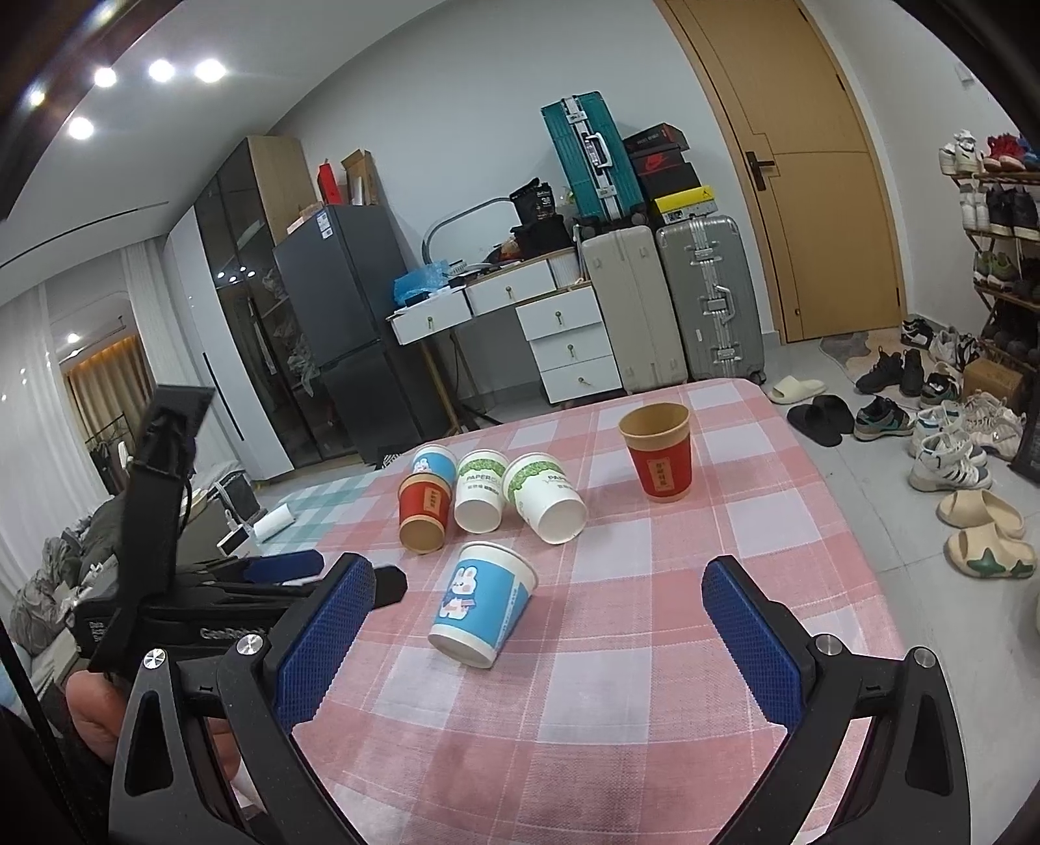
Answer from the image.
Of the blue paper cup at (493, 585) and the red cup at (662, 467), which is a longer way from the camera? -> The red cup
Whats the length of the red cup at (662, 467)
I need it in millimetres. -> 103 millimetres
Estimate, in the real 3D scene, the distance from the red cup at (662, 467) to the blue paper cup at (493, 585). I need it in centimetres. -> 19.6 centimetres
